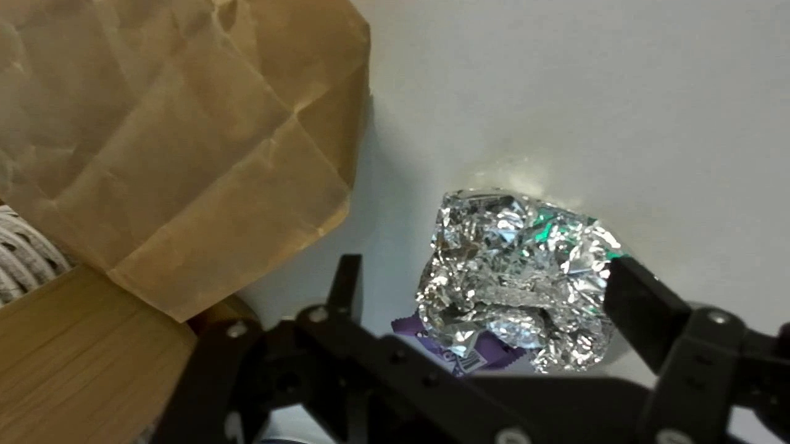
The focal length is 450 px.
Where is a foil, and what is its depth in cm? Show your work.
Pixel: (514, 278)
Edge pixels: (508, 344), (537, 199)
Size in the image = √((537 − 508)² + (344 − 199)²) = 148 px
Actual size ≈ 7.1 cm
Depth = focal length × actual size / size in the image = 450 × 7.1 / 148 = 21.6 cm
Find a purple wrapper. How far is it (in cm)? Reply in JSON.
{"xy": [492, 355], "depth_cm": 23.9}
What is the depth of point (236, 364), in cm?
9.5
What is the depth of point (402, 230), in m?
0.247
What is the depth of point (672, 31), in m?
0.176
